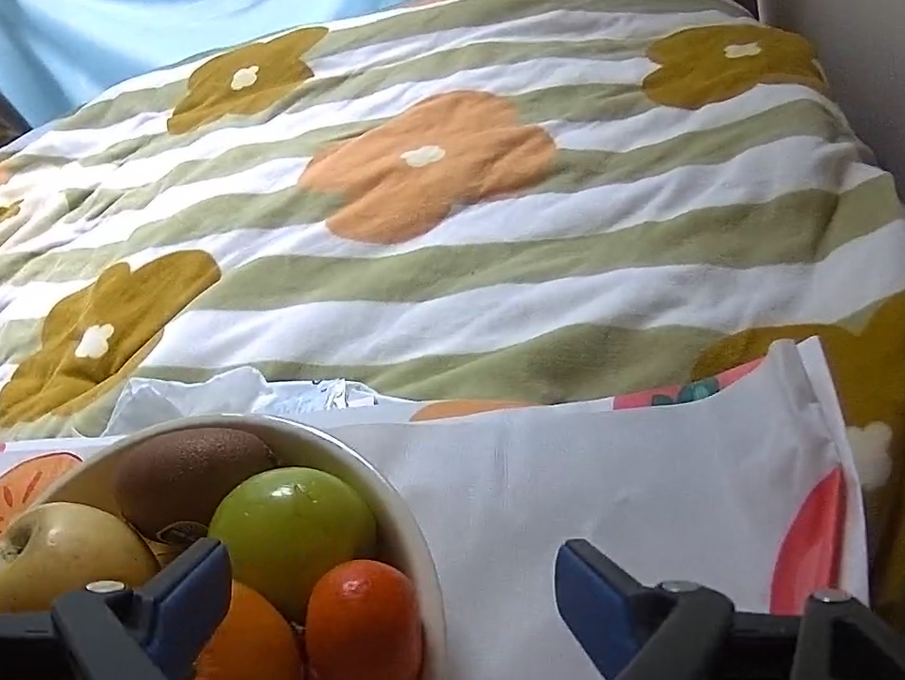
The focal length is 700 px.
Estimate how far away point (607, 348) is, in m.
0.498
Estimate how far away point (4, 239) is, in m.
0.963
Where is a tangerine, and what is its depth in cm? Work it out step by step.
Location: (365, 645)
Edge pixels: (305, 631), (422, 631)
Apparent size = 422 - 305 = 117 px
Physical size ≈ 3.1 cm
Depth = focal length · physical size / apparent size = 700 · 3.1 / 117 = 18.5 cm
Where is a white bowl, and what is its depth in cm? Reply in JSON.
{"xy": [292, 442], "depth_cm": 25.2}
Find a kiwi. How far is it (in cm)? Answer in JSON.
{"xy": [172, 480], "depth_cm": 24.4}
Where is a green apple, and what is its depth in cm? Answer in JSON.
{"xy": [58, 548], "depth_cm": 21.2}
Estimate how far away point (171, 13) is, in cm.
133.8
